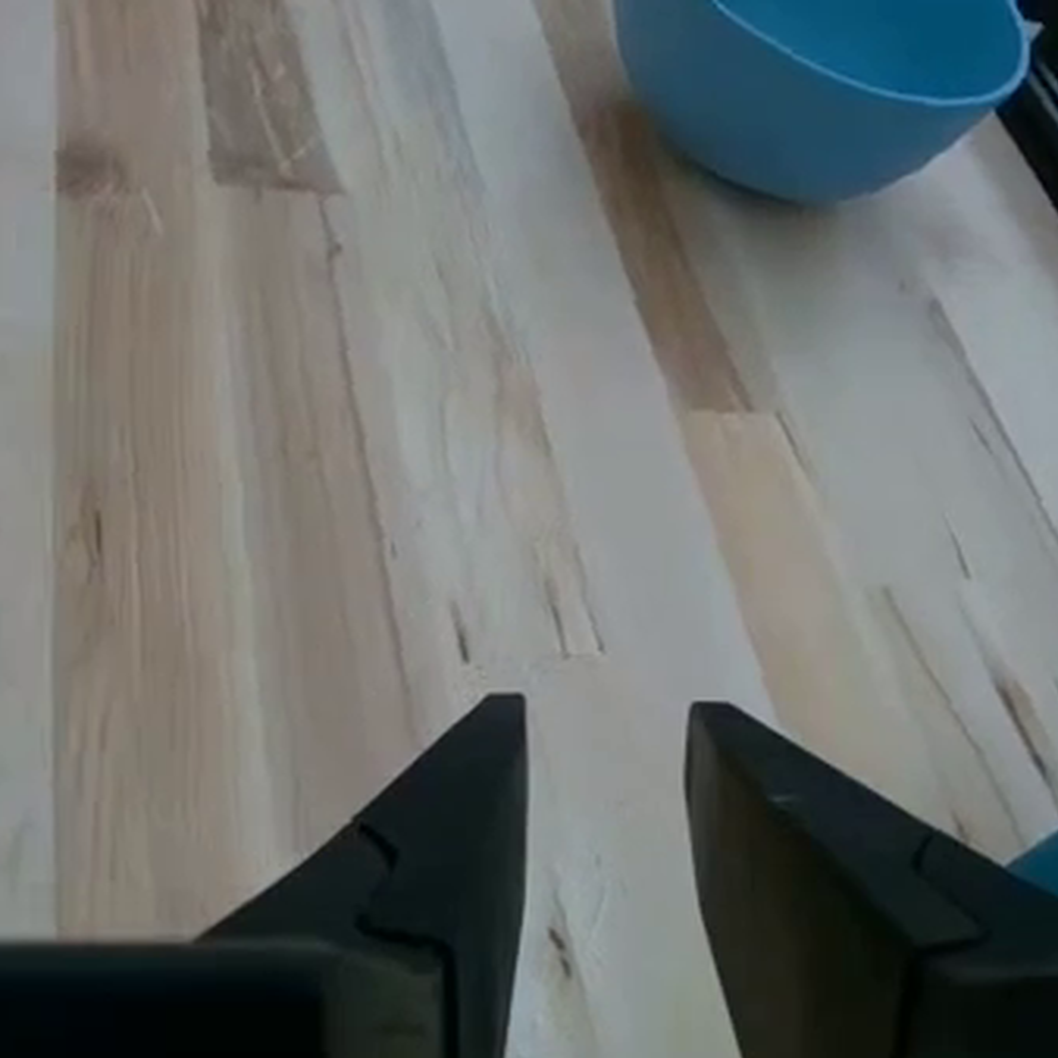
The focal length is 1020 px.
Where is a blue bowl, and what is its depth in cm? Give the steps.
Position in the image: (812, 95)
Edge pixels: (643, 101), (1000, 101)
Size in the image = 1000 - 643 = 357 px
True size: about 11.6 cm
Distance = focal length * true size / size in the image = 1020 * 11.6 / 357 = 33.1 cm
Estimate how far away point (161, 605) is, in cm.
23.7
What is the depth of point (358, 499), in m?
0.27
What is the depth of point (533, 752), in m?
0.25
